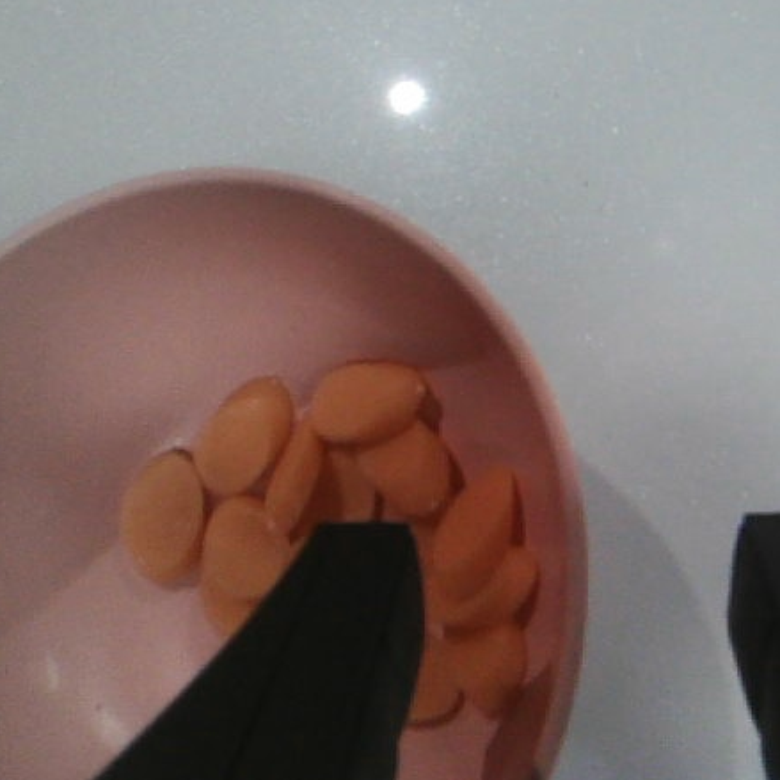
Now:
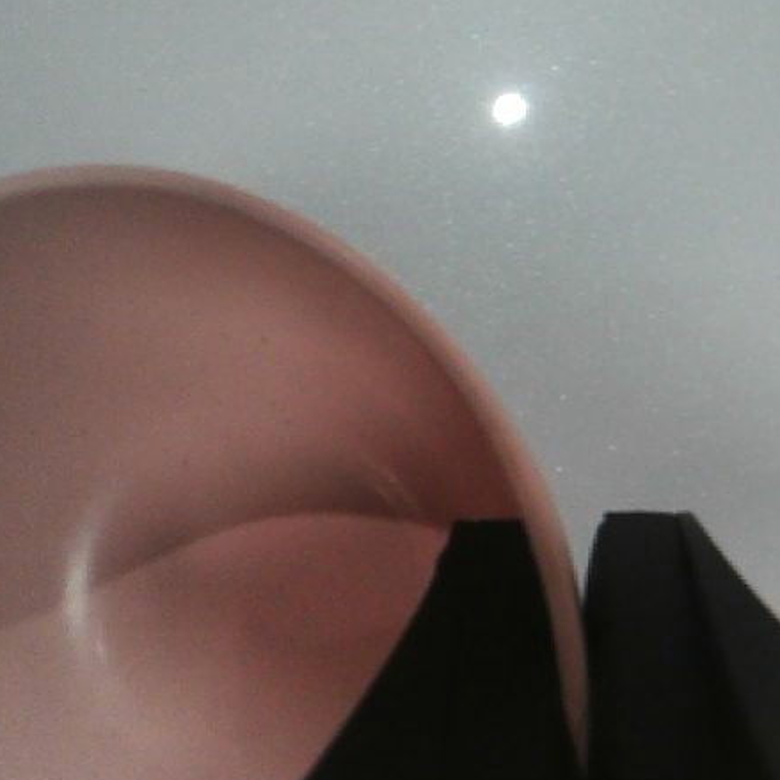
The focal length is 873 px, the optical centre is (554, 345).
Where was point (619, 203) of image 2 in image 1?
[386, 54]
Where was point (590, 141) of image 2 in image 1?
out of view
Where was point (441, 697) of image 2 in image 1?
on the gripper
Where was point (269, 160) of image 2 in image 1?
[18, 84]
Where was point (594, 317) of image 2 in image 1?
[378, 173]
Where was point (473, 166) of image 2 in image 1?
[230, 46]
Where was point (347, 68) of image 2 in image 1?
out of view
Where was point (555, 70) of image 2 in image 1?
out of view
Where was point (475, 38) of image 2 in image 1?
out of view
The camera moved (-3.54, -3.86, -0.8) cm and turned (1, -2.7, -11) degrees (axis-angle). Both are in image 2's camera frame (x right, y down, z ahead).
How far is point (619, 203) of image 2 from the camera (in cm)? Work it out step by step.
Match in image 1: (386, 54)
Lens distortion: small
Corrected for the turn = (386, 54) rotated by (-1, 2.7, 11) degrees = (485, 50)
Shift in y = 50 - 203 = -153 px
Pixels from centre = 50 - 345 = -295 px
Depth = (focal length * move down - pixels from centre * move ahead) / shift = (873 * (-3.86) - (-295) * (-0.8)) / (-153) = (-3369.78 - 236) / (-153) = -3605.78 / (-153) = 23.6 cm
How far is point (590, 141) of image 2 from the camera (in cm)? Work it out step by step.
Match in image 1: out of view, so can't triangulate
Depth: about 24.4 cm
